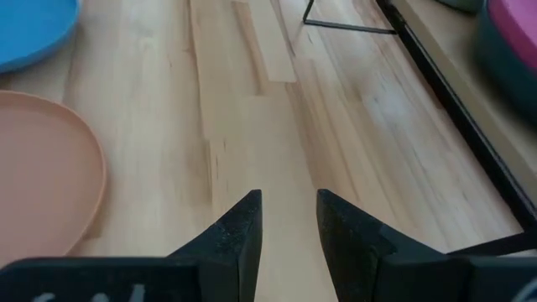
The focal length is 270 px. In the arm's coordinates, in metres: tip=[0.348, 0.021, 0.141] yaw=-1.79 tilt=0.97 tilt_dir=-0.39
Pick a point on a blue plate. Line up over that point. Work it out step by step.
Blue plate: pixel (38, 21)
Where the gripper would land: (236, 271)
Error right in the image ≈ -0.255 m
Error up in the image ≈ 0.256 m
Image right, in the arm's axes = (cos(yaw), sin(yaw)) = (cos(-1.79), sin(-1.79)) = (-0.217, -0.976)
Image up, in the arm's axes = (-sin(yaw), cos(yaw)) = (0.976, -0.217)
Move = error right × image right + error up × image up = -0.255 × (-0.217, -0.976) + 0.256 × (0.976, -0.217) = (0.305, 0.193) m
Goal = tip + move = (0.348, 0.021) + (0.305, 0.193) = (0.653, 0.214) m
Distance to move = √(0.305² + 0.193²) = 0.361 m
Lined up before the move (within 0.02 m)? 0.361 ≥ 0.02, so no
